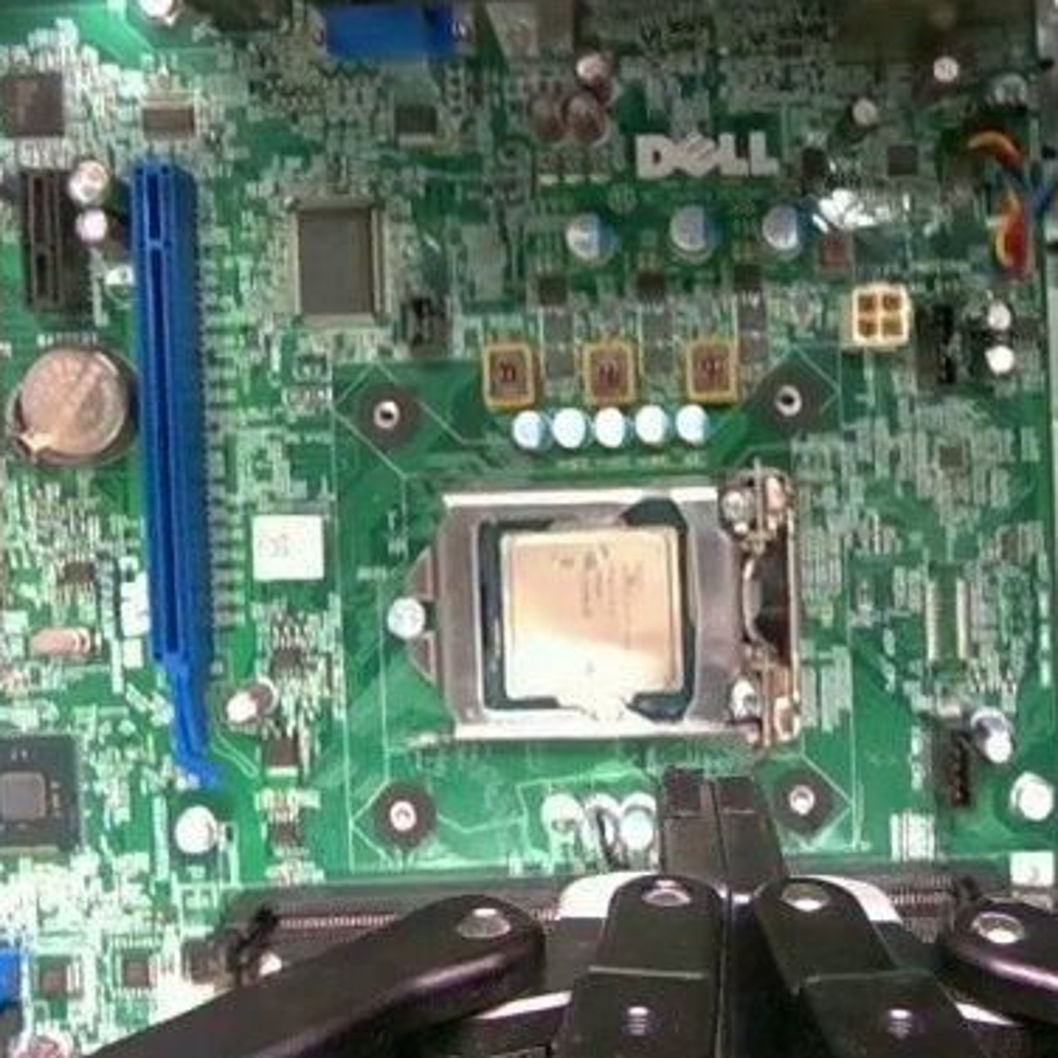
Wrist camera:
Tell me the distance between the camera and the round coin battery @ (66,403). Measure in centimetres. Use a full sentence.
=> Looking through the camera, the round coin battery @ (66,403) is about 20.3 cm away.
Tell me the distance between the camera and the green motherboard @ (443,198). Measure in centimetres. Use a full sentence.
=> Looking through the camera, the green motherboard @ (443,198) is about 20.9 cm away.
Width of the round coin battery @ (66,403) please. Measure in centimetres. Use a full sentence.
=> A grasp on the round coin battery @ (66,403) requires a jaw opening of about 2.3 cm.
Based on this photo, what's the distance between the round coin battery @ (66,403) and the green motherboard @ (443,198) (centimetres)? Use a full sentence.
=> The segment joining the round coin battery @ (66,403) and the green motherboard @ (443,198) has a length of 7.9 cm.
